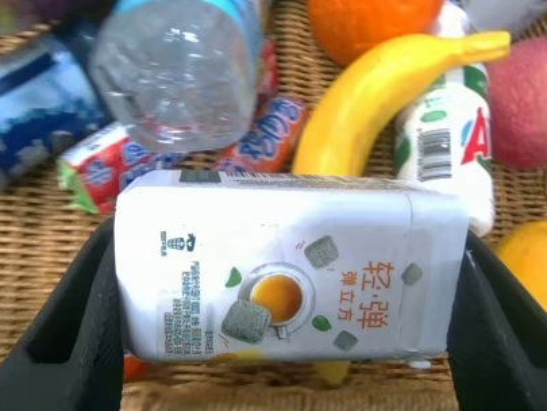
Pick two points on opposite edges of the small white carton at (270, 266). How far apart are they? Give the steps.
Real size ≈ 7.6 cm
Edge pixels: (115, 266), (459, 266)
Apparent size = 459 − 115 = 344 px
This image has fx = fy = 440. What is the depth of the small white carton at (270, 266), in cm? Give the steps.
Depth = focal length × real size / apparent size = 440 × 7.6 / 344 = 9.7 cm
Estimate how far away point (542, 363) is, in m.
0.083
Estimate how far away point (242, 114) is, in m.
0.181
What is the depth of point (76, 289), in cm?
9.4
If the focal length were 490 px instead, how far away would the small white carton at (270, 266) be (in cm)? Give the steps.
Depth = focal length × real size / apparent size = 490 × 7.6 / 344 = 10.8 cm
